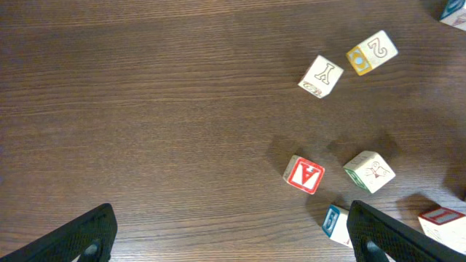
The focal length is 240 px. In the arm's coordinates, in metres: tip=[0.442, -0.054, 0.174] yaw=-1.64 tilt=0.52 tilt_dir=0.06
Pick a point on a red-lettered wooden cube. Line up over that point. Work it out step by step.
Red-lettered wooden cube: pixel (303, 174)
Where the gripper would land: (243, 170)
Offset right in the picture ≈ 0.062 m
Offset up in the picture ≈ 0.000 m
Picture right, in the arm's axes = (cos(yaw), sin(yaw)) = (cos(-1.64), sin(-1.64)) = (-0.069, -0.998)
Picture up, in the arm's axes = (-sin(yaw), cos(yaw)) = (0.998, -0.069)
Move = offset right · picture right + offset up · picture up = 0.062 · (-0.069, -0.998) + 0.000 · (0.998, -0.069) = (-0.004, -0.062) m
Goal = tip + move = (0.442, -0.054) + (-0.004, -0.062) = (0.438, -0.116) m
Distance to move = √((-0.004)² + (-0.062)²) = 0.062 m
Lined up to begin with (within 0.02 m)? 0.062 ≥ 0.02, so no
